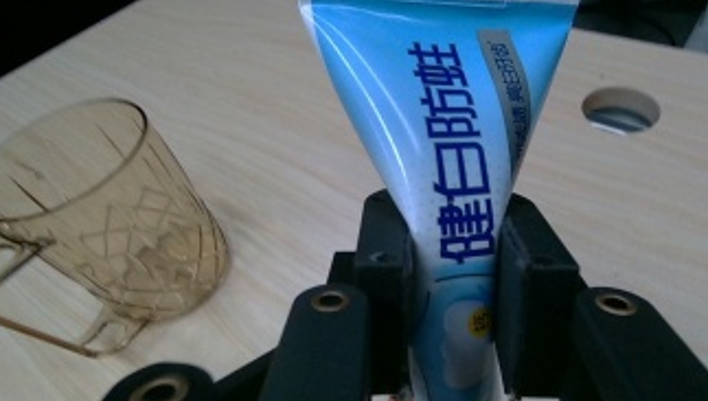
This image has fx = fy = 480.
Relative to the spot at pixel (382, 33), how far back does the spot at pixel (97, 281) sit?
Something like 149 mm.
Now find how far the spot at pixel (382, 33) is from the spot at pixel (27, 353).
About 295 mm apart.
I'd like to know the distance between the toothpaste tube at (450, 115) and the spot at pixel (240, 161).
Looks like 286 mm.
